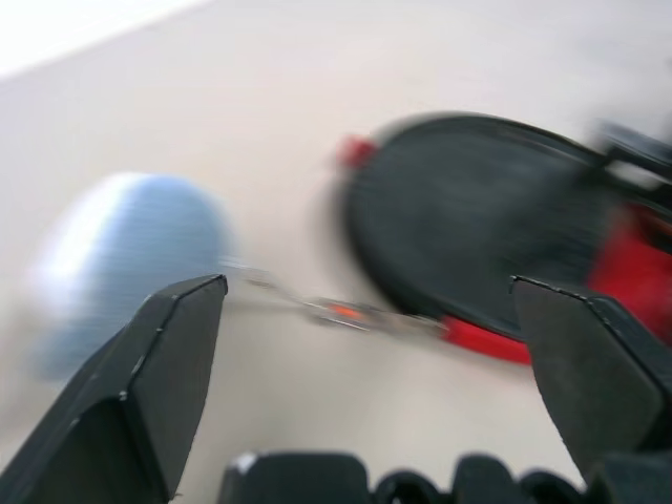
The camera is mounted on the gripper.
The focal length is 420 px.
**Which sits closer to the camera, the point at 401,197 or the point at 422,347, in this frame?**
The point at 422,347 sits closer.

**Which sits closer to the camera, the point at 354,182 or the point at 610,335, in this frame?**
The point at 610,335 sits closer.

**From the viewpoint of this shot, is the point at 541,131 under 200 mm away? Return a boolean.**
False

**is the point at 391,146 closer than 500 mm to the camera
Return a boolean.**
True

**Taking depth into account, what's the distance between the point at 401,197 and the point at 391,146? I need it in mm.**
About 50 mm apart.

